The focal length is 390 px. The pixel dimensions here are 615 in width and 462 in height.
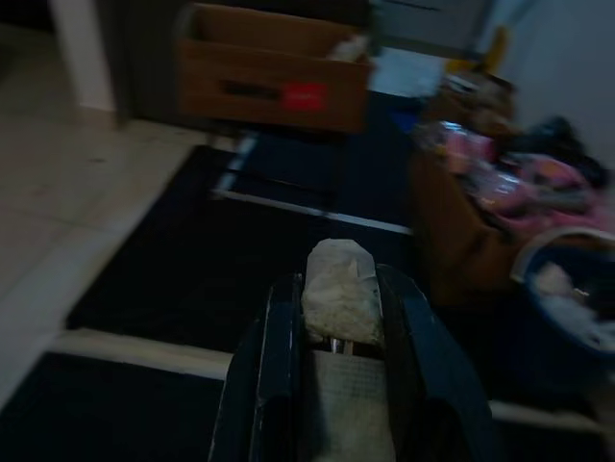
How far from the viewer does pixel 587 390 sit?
855mm

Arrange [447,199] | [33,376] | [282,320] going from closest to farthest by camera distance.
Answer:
1. [282,320]
2. [33,376]
3. [447,199]

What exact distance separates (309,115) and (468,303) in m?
0.639

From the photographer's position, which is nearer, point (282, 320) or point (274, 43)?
point (282, 320)

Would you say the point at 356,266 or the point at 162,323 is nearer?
the point at 356,266

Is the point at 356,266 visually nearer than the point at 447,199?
Yes

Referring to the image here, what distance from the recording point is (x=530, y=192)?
0.928 m

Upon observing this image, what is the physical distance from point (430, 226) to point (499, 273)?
22.5 cm

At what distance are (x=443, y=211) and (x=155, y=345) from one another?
0.774 m

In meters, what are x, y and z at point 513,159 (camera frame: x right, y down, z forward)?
(0.566, -0.184, 1.067)

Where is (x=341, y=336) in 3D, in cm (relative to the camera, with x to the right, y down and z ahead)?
(0.7, 2.4, 8.4)

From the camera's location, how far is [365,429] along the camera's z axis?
73 millimetres

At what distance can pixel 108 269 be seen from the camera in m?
1.017

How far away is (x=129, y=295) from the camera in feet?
3.152

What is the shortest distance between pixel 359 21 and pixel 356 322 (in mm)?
1177

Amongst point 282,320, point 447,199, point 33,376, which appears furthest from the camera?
point 447,199

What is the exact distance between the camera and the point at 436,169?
106.6cm

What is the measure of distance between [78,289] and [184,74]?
59.2 cm

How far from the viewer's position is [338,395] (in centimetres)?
7.6

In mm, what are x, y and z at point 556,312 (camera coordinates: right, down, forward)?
(499, 172, 776)

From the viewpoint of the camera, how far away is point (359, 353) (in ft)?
0.273

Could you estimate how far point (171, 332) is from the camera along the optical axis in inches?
35.35

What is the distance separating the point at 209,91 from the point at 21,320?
0.688m
